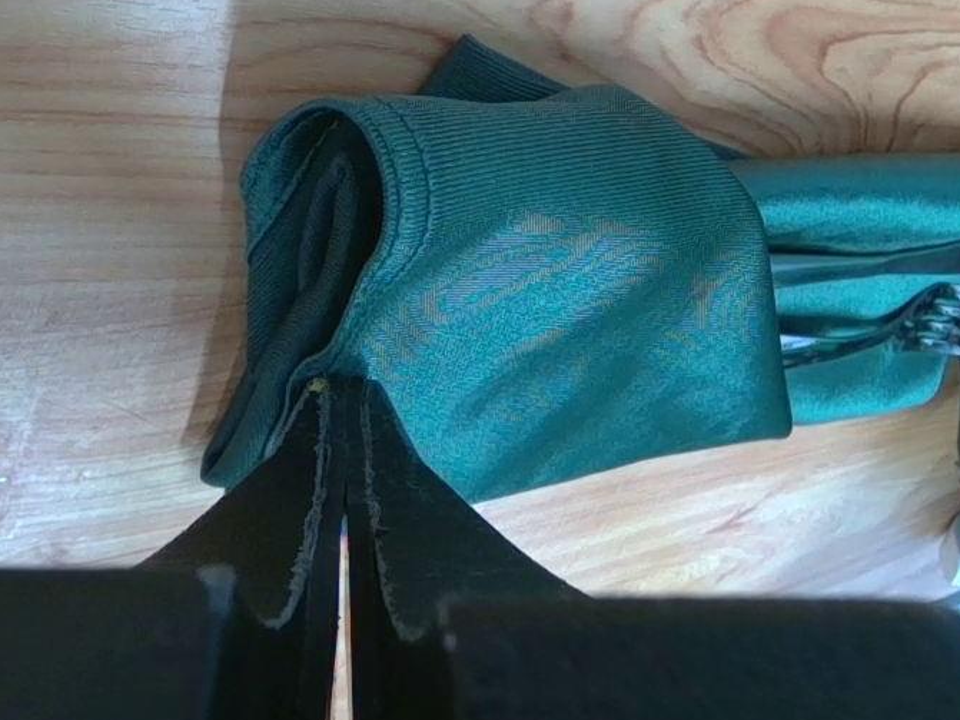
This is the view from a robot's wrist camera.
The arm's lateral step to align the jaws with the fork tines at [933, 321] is 16.6cm to the right.
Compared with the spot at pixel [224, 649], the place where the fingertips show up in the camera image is higher.
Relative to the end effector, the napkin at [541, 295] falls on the right.
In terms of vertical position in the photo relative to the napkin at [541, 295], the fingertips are further down.
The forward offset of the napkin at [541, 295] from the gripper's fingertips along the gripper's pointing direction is 1.2cm.
